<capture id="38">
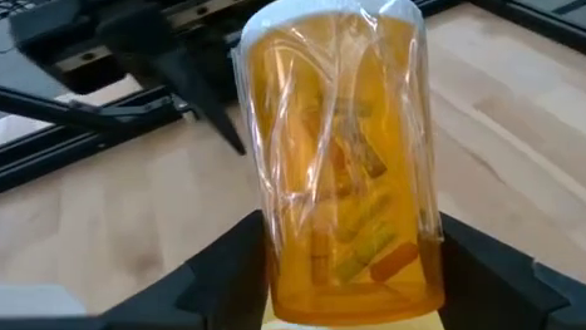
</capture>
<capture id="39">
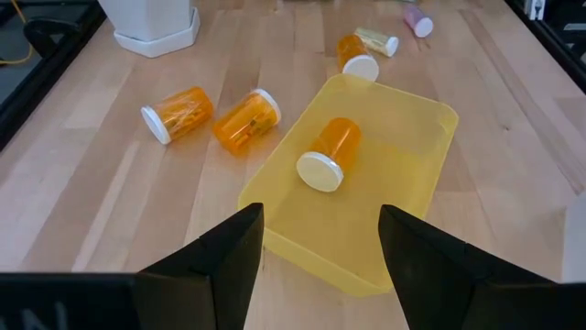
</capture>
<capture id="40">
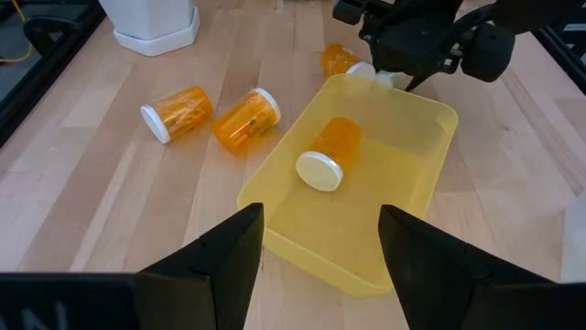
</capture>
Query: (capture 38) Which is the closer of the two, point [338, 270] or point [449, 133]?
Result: point [338, 270]
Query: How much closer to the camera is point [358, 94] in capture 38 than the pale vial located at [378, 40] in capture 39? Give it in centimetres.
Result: 34.7 centimeters
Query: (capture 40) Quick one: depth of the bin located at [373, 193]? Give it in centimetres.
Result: approx. 29.7 centimeters
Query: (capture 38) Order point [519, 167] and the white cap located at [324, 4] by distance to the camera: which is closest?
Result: the white cap located at [324, 4]
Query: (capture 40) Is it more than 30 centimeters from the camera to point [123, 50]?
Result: yes
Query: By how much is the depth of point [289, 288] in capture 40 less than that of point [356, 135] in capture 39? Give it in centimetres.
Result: 5.9 centimeters
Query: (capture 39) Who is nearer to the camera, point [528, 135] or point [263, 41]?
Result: point [528, 135]
